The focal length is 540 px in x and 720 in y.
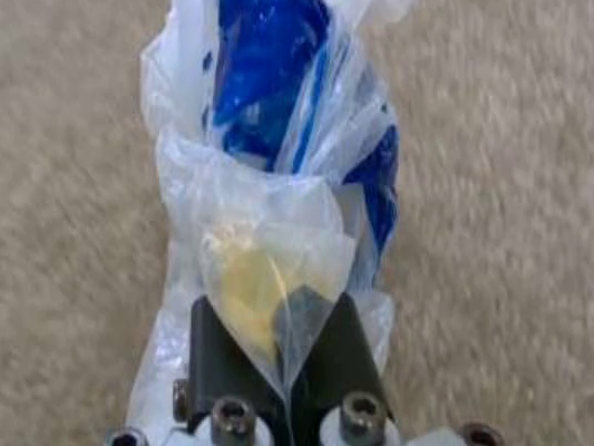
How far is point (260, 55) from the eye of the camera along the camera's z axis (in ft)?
0.418

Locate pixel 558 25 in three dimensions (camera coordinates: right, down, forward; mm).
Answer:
(102, -58, 237)

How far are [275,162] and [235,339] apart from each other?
1.37 inches

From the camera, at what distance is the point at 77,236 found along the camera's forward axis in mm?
173

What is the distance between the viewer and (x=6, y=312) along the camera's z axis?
0.158m

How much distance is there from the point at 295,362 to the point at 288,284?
12 millimetres

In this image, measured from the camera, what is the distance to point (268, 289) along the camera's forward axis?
111mm

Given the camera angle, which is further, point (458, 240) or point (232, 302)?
point (458, 240)

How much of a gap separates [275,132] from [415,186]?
77 mm

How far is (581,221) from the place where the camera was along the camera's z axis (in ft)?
0.617

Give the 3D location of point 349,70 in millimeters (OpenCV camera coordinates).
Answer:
(12, -27, 135)

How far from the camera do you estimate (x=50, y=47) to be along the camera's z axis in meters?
0.219

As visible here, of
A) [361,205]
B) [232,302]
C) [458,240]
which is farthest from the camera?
[458,240]

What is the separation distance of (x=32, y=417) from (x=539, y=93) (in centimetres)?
19.4

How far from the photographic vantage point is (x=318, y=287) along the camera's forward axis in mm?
113

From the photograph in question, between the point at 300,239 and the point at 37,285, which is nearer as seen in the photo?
the point at 300,239

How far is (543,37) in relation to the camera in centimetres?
23.2

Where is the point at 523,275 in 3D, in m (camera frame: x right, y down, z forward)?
(0.068, 0.013, 0.176)

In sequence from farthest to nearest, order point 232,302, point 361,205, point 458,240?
point 458,240, point 361,205, point 232,302

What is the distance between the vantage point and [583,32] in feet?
0.770

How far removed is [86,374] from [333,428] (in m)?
0.086

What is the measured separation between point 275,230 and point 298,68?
3.3cm

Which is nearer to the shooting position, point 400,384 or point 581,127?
point 400,384
